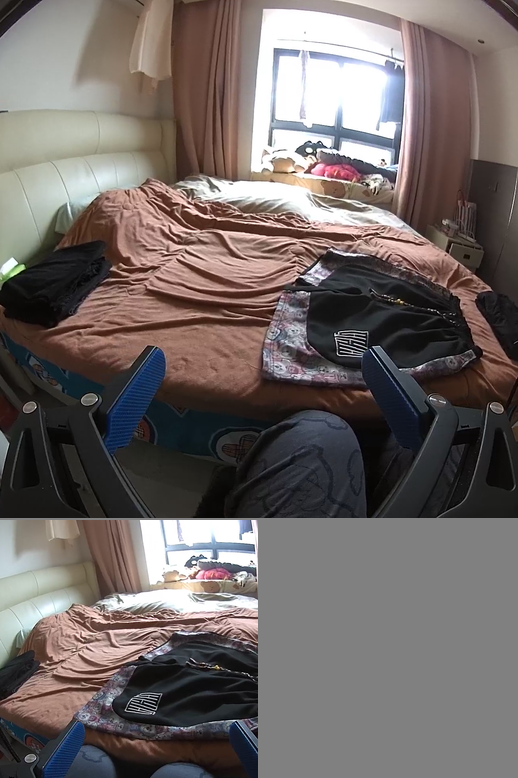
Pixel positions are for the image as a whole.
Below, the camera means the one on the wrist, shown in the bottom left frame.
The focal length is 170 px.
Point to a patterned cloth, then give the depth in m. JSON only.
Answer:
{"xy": [158, 730], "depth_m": 0.309}

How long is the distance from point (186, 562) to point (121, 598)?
121.5 cm

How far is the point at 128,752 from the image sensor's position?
11.65 inches

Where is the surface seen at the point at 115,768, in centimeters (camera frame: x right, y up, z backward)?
(-3.4, -22.2, -28.4)

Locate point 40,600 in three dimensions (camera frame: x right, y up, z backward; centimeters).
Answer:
(-79.1, 45.2, -142.7)

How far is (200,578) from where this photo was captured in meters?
1.874

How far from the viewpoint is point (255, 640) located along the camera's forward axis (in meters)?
0.639

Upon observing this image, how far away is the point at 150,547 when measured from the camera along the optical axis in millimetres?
1854

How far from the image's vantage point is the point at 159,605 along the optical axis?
1.337 meters

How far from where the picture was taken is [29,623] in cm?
127.6

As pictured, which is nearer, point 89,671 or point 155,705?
point 155,705

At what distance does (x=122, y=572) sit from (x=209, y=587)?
0.929m

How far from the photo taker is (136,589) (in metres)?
1.889

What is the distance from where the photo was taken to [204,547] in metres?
2.131

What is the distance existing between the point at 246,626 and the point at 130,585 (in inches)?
54.04

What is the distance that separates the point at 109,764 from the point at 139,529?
2.029 metres

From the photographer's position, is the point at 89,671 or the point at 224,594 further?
the point at 224,594

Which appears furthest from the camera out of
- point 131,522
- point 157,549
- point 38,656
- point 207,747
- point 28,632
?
point 157,549
